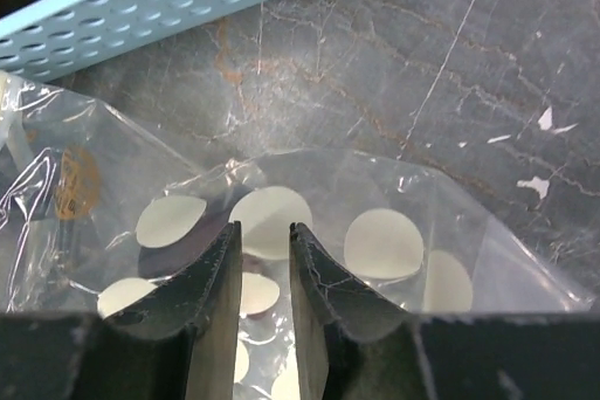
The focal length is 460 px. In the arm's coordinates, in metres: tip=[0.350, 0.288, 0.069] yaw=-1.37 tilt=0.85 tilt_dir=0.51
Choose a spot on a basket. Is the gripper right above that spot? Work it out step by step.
Basket: at (115, 2)
Spot straight below the gripper: (287, 215)
Error right in the picture ≈ -0.052 m
Error up in the picture ≈ 0.075 m
Picture right, in the arm's axes = (cos(yaw), sin(yaw)) = (cos(-1.37), sin(-1.37)) = (0.199, -0.980)
Picture up, in the arm's axes = (-sin(yaw), cos(yaw)) = (0.980, 0.199)
Move = error right · picture right + error up · picture up = -0.052 · (0.199, -0.980) + 0.075 · (0.980, 0.199) = (0.063, 0.066) m
Target = tip + move = (0.350, 0.288) + (0.063, 0.066) = (0.413, 0.354) m
Length of the move = √(0.063² + 0.066²) = 0.091 m
Lined up (within 0.02 m)? 0.091 ≥ 0.02, so no
